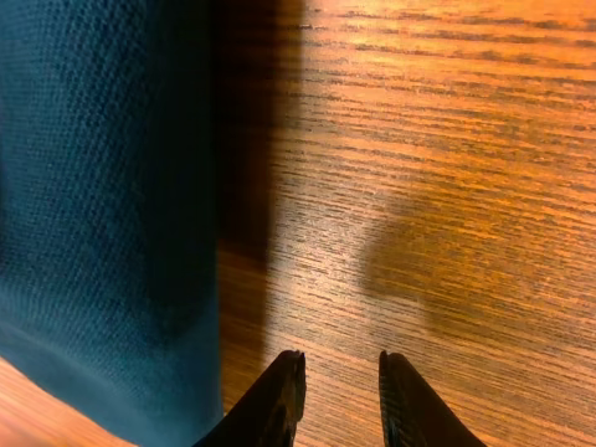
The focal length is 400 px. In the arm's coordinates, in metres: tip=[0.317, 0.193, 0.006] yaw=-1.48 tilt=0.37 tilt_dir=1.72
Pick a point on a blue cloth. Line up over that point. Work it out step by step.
Blue cloth: at (81, 235)
Where the gripper would land: (365, 322)
Gap right in the picture ≈ -0.057 m
Gap up in the picture ≈ 0.031 m
Picture right, in the arm's axes = (cos(yaw), sin(yaw)) = (cos(-1.48), sin(-1.48)) = (0.091, -0.996)
Picture up, in the arm's axes = (-sin(yaw), cos(yaw)) = (0.996, 0.091)
Move = gap right × picture right + gap up × picture up = -0.057 × (0.091, -0.996) + 0.031 × (0.996, 0.091) = (0.026, 0.060) m
Goal = tip + move = (0.317, 0.193) + (0.026, 0.060) = (0.343, 0.253) m
Length of the move = √(0.026² + 0.060²) = 0.065 m
Lined up already (within 0.02 m)? 0.065 ≥ 0.02, so no
